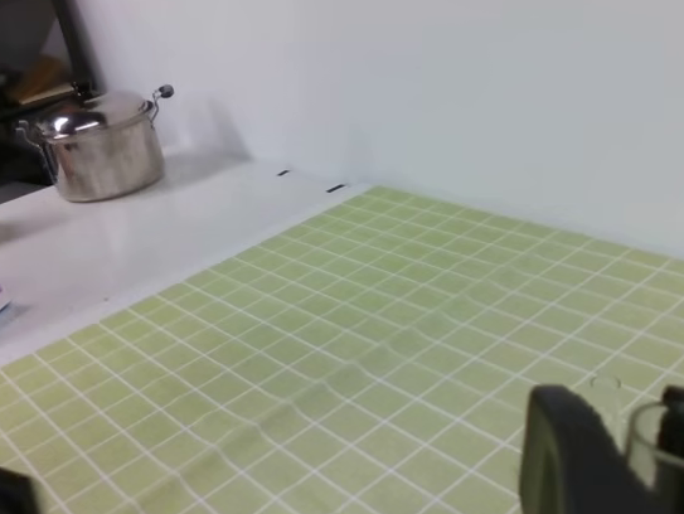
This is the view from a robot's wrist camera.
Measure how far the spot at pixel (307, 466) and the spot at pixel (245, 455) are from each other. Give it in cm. 5.8
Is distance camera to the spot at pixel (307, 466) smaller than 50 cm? No
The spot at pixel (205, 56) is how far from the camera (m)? 1.423
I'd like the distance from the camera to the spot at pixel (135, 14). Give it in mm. 1568
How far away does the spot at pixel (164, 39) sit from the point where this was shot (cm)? 152.0
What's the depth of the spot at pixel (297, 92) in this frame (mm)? 1246
